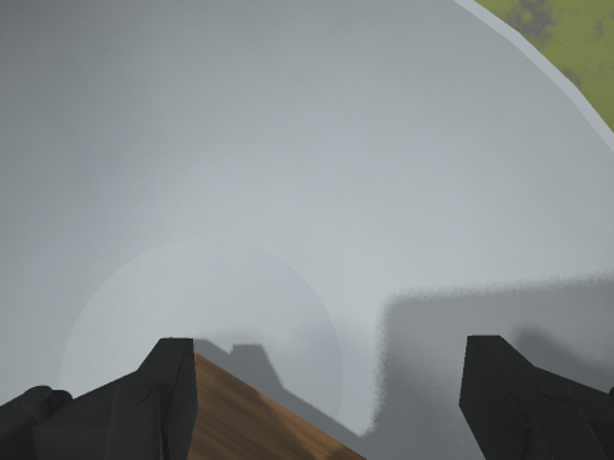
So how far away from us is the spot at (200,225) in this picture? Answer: 13.7 centimeters, roughly.
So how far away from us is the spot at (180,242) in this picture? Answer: 13.5 centimeters, roughly.
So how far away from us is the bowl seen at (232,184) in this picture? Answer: 13.8 centimeters, roughly.
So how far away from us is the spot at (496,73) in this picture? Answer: 10.6 centimeters, roughly.
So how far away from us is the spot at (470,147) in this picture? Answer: 12.0 centimeters, roughly.
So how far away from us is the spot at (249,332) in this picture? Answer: 13.3 centimeters, roughly.
